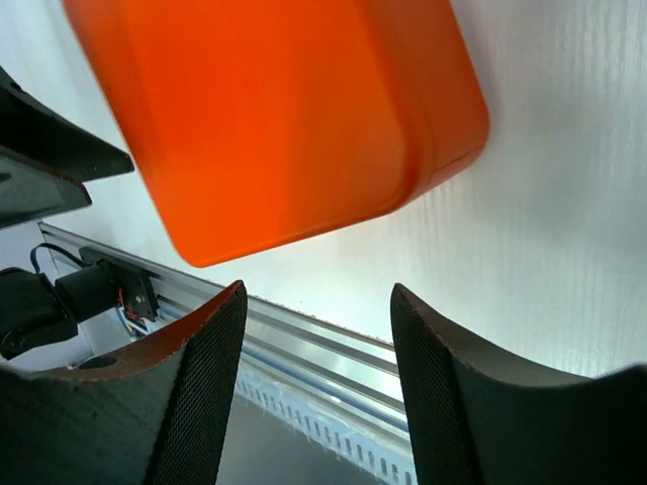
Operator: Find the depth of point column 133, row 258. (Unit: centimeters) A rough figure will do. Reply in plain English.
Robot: Relative to the camera, point column 133, row 258 sits at a depth of 46 centimetres.
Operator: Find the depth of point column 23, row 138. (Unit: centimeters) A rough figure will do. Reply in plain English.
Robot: Relative to the camera, point column 23, row 138 sits at a depth of 24 centimetres.
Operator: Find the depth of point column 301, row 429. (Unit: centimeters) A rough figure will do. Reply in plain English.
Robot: Relative to the camera, point column 301, row 429 sits at a depth of 36 centimetres.
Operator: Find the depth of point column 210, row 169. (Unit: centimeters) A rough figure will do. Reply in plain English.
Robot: Relative to the camera, point column 210, row 169 sits at a depth of 18 centimetres.
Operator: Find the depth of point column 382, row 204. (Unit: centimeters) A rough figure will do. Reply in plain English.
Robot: Relative to the camera, point column 382, row 204 sits at a depth of 13 centimetres.
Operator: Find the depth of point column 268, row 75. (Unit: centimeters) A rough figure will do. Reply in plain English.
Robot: Relative to the camera, point column 268, row 75 sits at a depth of 13 centimetres.
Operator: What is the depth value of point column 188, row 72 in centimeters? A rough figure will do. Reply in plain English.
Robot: The estimated depth of point column 188, row 72 from the camera is 16 centimetres.
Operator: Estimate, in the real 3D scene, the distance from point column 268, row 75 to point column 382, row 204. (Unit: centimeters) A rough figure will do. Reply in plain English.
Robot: The Euclidean distance from point column 268, row 75 to point column 382, row 204 measures 6 centimetres.
